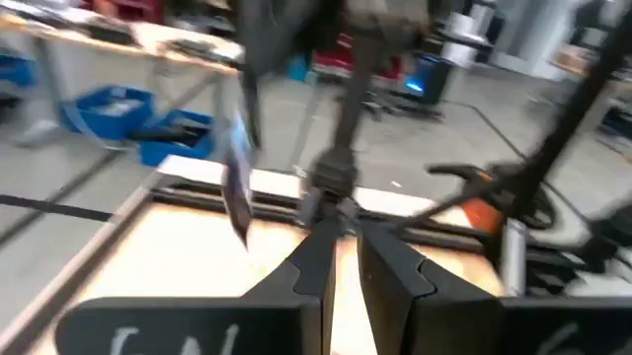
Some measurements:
> What's the depth of the spot at pixel [89, 68] in this frame?
3.09m
> Range to the spot at pixel [318, 210]?
0.67m
> how far the spot at pixel [489, 249] from the spot at pixel [339, 321]
0.39m
> From this vantage point, how far off is the spot at pixel [71, 61]?
3.15m
> How far back from the lens is the spot at pixel [138, 88]?
2.92m
> Estimate how far from the lens the spot at pixel [23, 209] is.
1.66m
